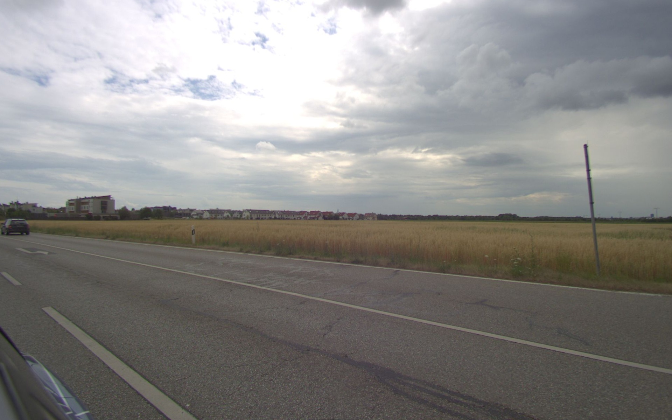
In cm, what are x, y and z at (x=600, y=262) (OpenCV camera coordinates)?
(595, 116, 772)

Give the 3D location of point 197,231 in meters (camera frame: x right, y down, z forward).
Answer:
(-7.79, 1.27, 20.42)

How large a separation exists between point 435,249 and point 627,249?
188 inches

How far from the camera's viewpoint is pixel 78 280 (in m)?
8.38

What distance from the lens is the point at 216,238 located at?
18479 millimetres

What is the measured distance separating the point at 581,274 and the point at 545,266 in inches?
47.8

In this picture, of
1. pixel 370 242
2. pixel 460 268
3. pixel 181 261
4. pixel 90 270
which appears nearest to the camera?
pixel 460 268

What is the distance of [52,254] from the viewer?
578 inches

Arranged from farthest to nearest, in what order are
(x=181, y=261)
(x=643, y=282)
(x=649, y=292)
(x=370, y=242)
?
(x=370, y=242), (x=181, y=261), (x=643, y=282), (x=649, y=292)

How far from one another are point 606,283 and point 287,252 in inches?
374

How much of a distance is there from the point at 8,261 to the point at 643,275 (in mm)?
19500

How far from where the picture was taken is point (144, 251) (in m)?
15.5

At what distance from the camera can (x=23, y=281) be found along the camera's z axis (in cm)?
836

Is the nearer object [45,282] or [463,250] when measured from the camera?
[45,282]

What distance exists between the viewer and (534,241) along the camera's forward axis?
417 inches

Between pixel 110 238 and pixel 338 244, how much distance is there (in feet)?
62.3

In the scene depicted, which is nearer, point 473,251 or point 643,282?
point 643,282

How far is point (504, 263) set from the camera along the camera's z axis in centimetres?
902

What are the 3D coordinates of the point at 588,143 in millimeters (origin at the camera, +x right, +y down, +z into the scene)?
(5830, -1437, 7893)

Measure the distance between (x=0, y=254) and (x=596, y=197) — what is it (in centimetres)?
2130

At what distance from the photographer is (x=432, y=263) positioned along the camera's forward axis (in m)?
9.77

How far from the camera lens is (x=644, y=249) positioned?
8941 millimetres

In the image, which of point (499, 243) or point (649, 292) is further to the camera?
point (499, 243)
